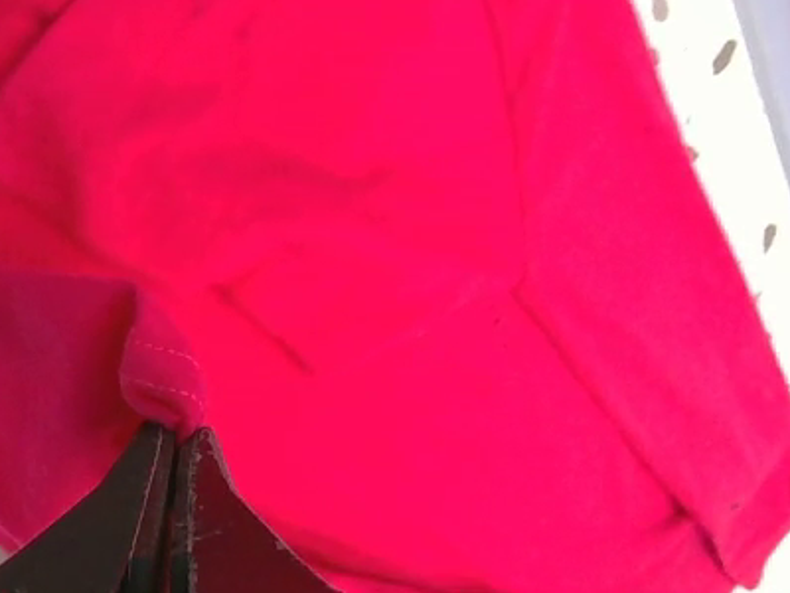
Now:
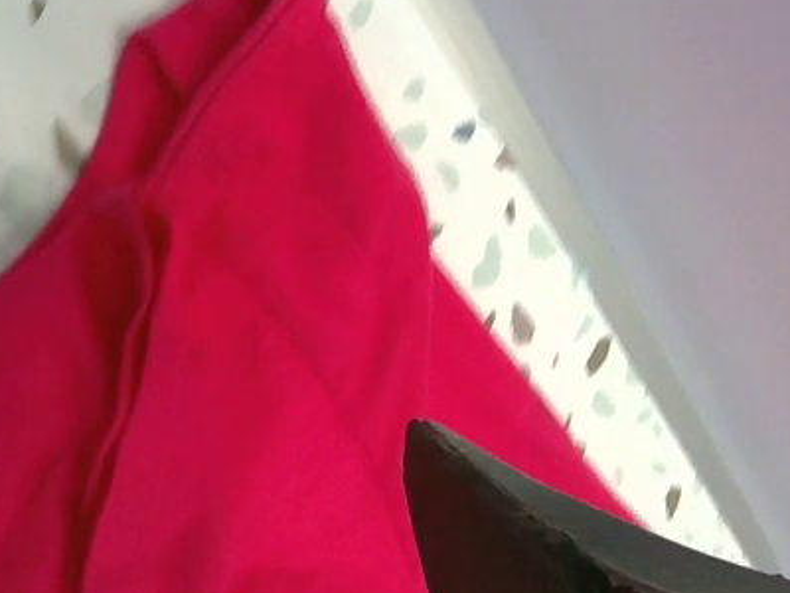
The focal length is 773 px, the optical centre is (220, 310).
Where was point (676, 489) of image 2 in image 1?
[774, 224]
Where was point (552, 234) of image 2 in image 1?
out of view
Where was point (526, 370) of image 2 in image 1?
[658, 52]
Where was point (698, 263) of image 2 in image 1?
out of view
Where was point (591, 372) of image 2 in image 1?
[715, 73]
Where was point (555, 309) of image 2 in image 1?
out of view
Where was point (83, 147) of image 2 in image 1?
out of view
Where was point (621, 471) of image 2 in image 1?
[728, 189]
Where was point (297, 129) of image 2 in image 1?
out of view
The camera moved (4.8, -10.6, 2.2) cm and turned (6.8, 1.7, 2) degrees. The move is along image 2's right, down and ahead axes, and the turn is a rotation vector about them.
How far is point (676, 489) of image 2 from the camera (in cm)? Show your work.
In image 1: (774, 224)
Lens distortion: too large to triangulate
Estimated depth ≈ 42.2 cm
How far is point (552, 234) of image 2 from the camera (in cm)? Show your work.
In image 1: out of view, so can't triangulate
Estimated depth ≈ 32.6 cm
